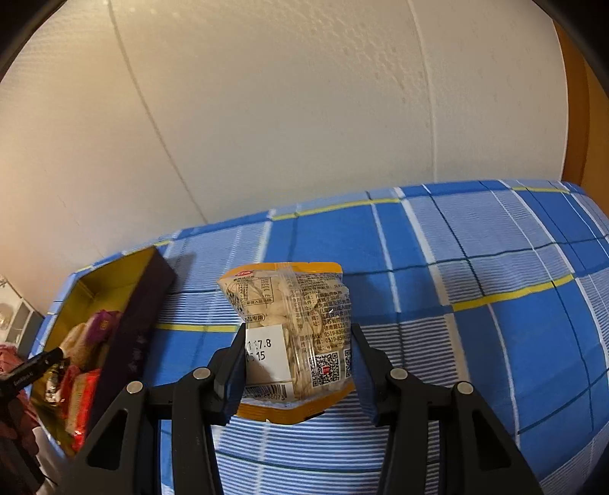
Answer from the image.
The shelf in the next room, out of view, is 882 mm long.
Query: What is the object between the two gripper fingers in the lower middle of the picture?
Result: It is a clear plastic food packet with a white label and orange edges.
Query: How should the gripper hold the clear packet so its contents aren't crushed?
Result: Gently, with a light squeeze
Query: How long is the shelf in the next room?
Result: The shelf in the next room is 882 mm long.
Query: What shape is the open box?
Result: Rectangular
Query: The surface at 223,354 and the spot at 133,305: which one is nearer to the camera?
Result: The surface at 223,354.
